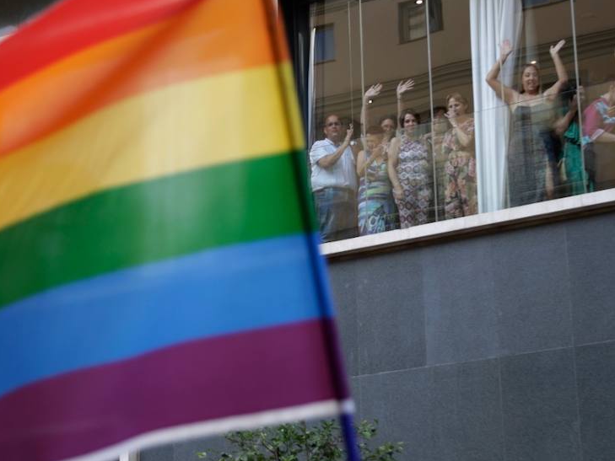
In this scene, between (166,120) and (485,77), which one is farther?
(485,77)

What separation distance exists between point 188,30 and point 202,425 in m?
1.33

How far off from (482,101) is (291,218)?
10.5 metres

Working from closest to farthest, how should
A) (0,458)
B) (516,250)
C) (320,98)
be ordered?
(0,458), (516,250), (320,98)

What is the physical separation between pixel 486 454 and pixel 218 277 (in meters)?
8.90

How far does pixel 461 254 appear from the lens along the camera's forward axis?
1431cm

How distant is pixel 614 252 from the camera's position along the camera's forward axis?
13.4 meters

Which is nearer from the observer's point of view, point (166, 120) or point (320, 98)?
point (166, 120)

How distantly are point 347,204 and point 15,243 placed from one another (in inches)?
405

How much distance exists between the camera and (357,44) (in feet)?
53.9

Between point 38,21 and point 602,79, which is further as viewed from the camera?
point 602,79

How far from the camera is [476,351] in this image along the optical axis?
45.6 ft

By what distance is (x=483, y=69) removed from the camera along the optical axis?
1536cm

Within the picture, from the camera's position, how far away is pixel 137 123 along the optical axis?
5.15m

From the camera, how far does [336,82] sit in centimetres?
1650

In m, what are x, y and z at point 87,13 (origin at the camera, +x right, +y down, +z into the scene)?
(-0.73, -0.72, 5.06)

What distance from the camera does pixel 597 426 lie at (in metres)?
13.0

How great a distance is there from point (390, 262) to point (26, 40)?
980 cm

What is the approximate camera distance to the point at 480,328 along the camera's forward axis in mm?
13962

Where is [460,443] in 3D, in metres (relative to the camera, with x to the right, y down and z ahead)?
(1.36, 1.91, 13.69)

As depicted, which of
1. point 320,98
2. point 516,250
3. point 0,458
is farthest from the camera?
point 320,98

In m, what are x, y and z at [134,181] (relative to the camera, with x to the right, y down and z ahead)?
(-0.58, -0.16, 5.13)

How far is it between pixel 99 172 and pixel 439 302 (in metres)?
9.40
